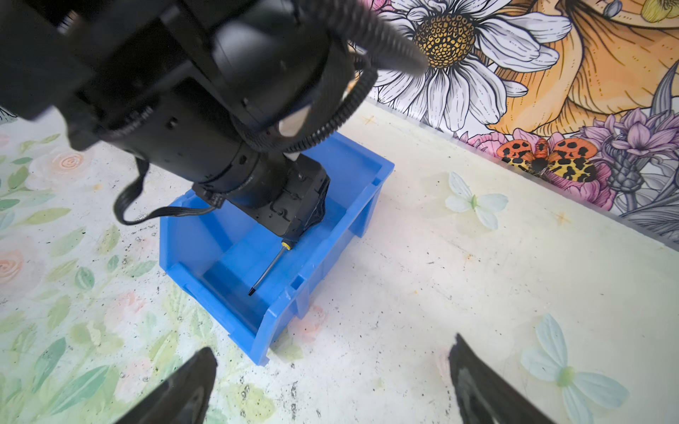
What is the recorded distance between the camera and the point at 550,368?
285 mm

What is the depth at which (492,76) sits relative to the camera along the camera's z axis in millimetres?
406

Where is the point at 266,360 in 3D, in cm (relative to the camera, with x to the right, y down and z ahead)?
(-7.5, 14.7, 26.9)

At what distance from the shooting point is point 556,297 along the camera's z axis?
1.081ft

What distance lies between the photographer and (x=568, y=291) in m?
0.335

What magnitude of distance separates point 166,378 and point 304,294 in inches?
6.97

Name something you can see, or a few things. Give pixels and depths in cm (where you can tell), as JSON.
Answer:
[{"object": "screwdriver", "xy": [265, 270], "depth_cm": 31.8}, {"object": "bin", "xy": [277, 328]}]

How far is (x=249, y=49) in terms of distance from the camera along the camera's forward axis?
0.088 meters

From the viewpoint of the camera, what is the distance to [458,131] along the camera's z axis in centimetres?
50.2

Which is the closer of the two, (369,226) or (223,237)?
(223,237)

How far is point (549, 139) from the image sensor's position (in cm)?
41.8

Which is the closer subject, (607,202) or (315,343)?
(315,343)

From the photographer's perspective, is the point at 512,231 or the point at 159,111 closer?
the point at 159,111

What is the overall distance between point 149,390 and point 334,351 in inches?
7.96

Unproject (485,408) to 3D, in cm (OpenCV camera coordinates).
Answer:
(4.5, 5.2, 7.0)

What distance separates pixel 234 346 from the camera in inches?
10.91

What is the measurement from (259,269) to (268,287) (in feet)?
0.093

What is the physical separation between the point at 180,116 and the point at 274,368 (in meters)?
0.258
